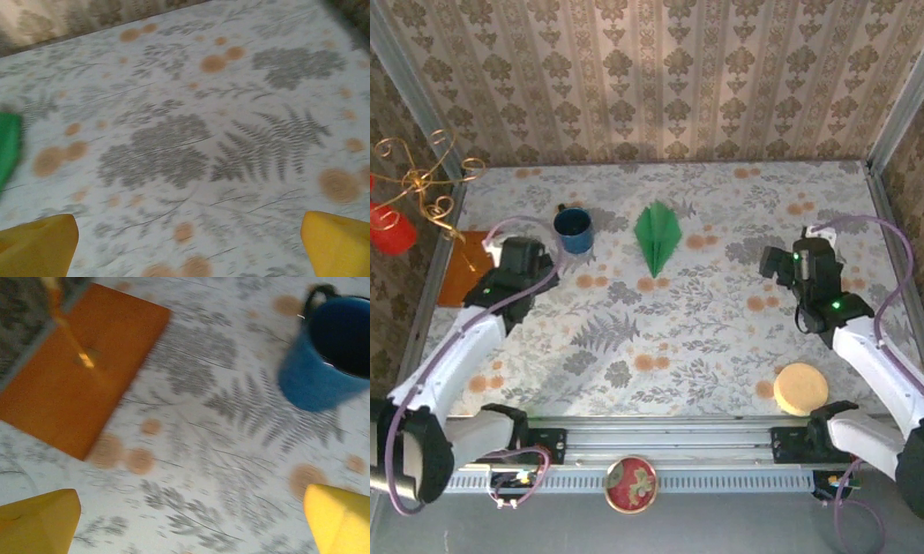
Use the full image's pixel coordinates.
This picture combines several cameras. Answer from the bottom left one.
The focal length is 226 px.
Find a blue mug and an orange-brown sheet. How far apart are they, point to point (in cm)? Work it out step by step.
Blue mug: at (332, 352), depth ≈ 24.7 cm
Orange-brown sheet: at (75, 369), depth ≈ 26.3 cm
Gap across the image ≈ 29.3 cm
Depth gap = 26.3 - 24.7 = 1.6 cm
Straight-line distance = √(gap across the image² + depth gap²) = √(29.3² + 1.6²) = 29.3 cm
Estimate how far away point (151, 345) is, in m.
0.28
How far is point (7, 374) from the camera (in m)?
0.29
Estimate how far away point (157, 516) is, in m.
0.22
